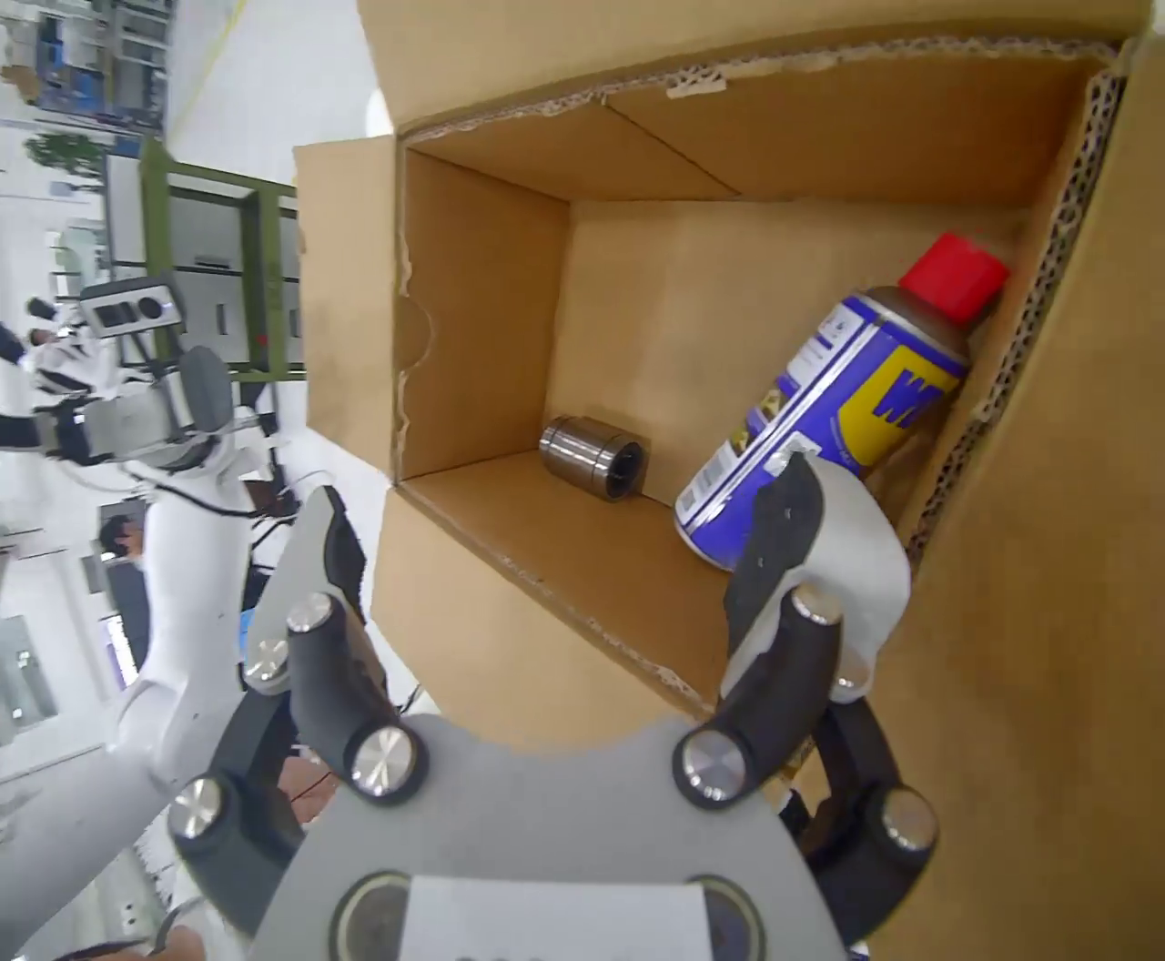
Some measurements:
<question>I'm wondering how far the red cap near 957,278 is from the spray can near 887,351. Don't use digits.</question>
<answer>four centimetres</answer>
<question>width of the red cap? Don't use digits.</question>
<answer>three centimetres</answer>
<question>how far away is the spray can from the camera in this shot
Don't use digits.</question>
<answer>eighteen centimetres</answer>
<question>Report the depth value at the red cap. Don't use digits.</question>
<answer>seventeen centimetres</answer>
